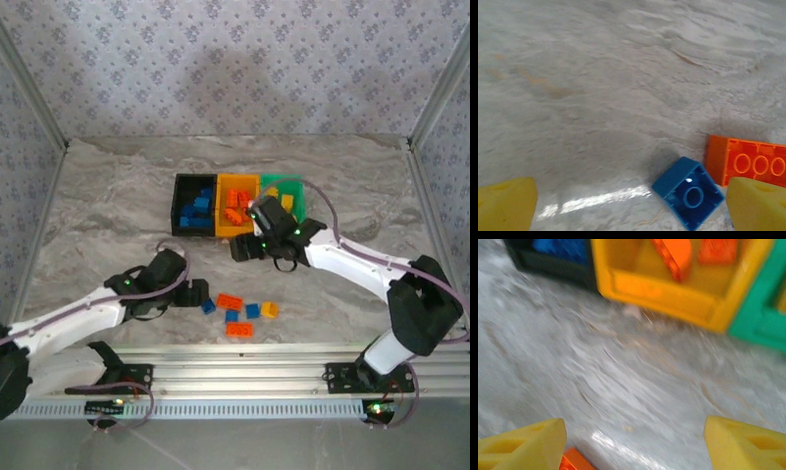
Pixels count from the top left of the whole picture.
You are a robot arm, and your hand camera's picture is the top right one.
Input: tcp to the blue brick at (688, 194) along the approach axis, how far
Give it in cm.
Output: about 3.9 cm
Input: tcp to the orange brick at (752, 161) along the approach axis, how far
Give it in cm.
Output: about 5.1 cm
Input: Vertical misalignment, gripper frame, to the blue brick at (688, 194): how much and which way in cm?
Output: 4.4 cm down
